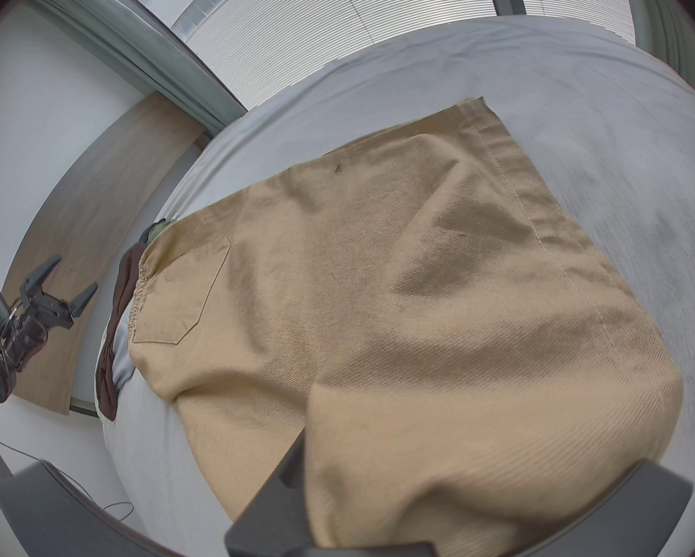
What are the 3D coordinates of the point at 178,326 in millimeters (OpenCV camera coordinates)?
(-175, 48, 186)

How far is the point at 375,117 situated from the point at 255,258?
0.203 metres

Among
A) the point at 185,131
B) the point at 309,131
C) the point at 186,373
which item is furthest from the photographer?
the point at 185,131

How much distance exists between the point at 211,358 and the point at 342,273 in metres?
0.115

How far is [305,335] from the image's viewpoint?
122mm

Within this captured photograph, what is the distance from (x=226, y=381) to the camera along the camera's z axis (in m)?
0.127

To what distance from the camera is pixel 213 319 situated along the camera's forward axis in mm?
168

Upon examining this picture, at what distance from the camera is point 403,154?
0.165 m

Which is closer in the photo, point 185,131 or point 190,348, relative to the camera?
point 190,348

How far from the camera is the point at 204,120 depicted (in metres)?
0.913

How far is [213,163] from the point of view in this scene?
0.566 m

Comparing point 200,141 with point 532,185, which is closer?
point 532,185

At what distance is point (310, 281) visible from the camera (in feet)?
0.475

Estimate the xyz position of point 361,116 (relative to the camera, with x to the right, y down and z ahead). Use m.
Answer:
(0.018, -0.199, 0.234)

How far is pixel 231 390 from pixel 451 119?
278mm

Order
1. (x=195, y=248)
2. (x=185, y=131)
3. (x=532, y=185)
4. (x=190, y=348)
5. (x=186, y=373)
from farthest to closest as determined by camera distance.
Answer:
(x=185, y=131) → (x=195, y=248) → (x=190, y=348) → (x=186, y=373) → (x=532, y=185)

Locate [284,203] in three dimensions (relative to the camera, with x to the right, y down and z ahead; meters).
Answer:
(-0.062, -0.075, 0.207)

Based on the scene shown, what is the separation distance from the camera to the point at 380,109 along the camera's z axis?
0.223m

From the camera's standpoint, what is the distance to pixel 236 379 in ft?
0.404

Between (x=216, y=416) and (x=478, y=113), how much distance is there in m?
0.315

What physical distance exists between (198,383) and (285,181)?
209mm

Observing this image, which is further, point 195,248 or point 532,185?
point 195,248

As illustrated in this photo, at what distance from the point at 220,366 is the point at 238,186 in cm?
30.0
